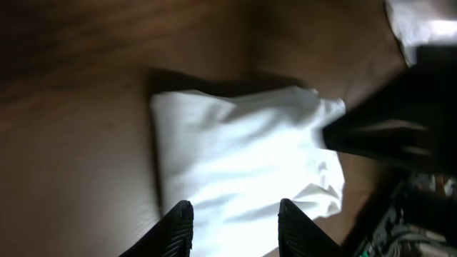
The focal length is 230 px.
I need the distance between the fingertips and the white fabric at (x=243, y=160).
Answer: 4.8 inches.
